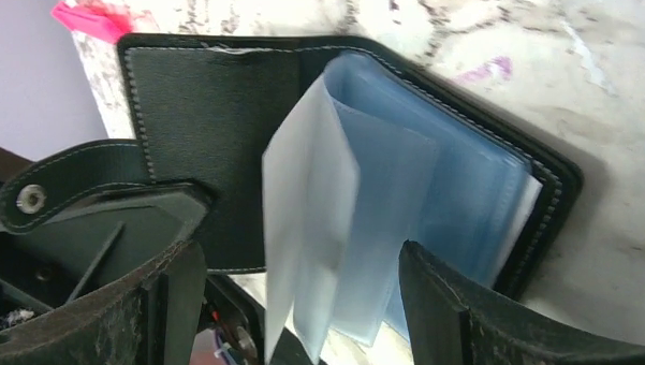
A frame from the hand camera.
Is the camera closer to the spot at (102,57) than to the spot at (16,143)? yep
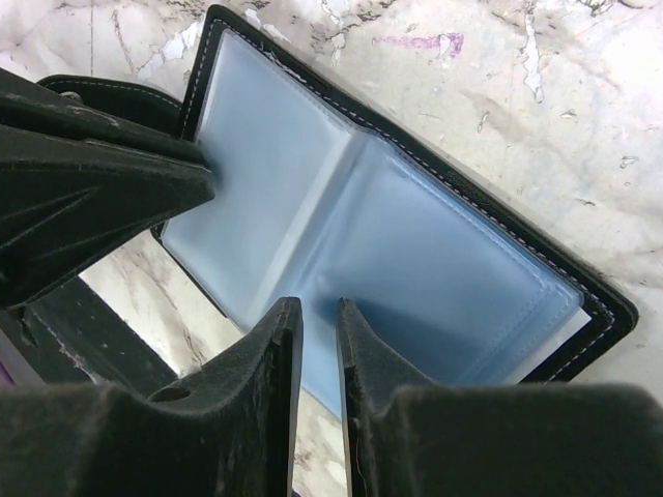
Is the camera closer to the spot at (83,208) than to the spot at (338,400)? yep
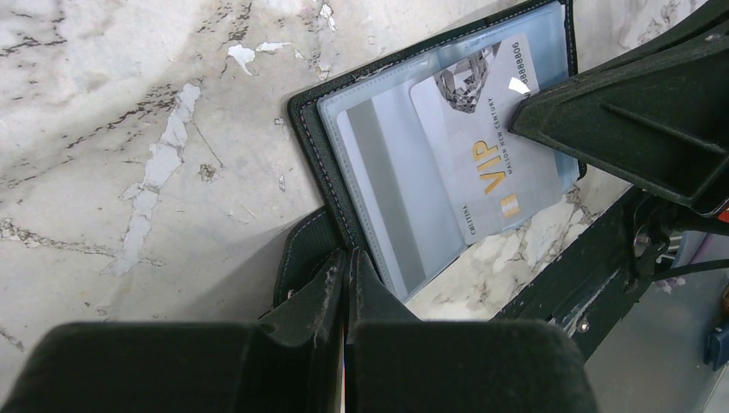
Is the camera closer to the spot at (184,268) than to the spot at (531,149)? yep
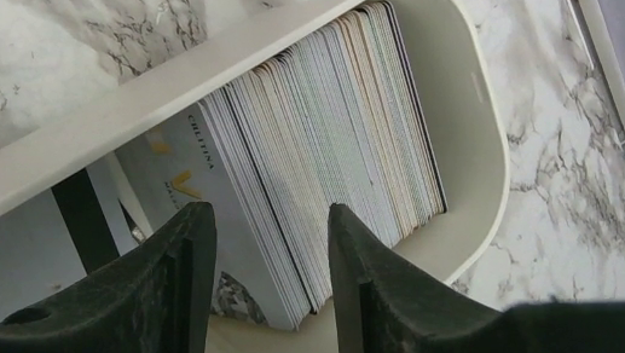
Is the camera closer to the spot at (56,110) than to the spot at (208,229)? nope
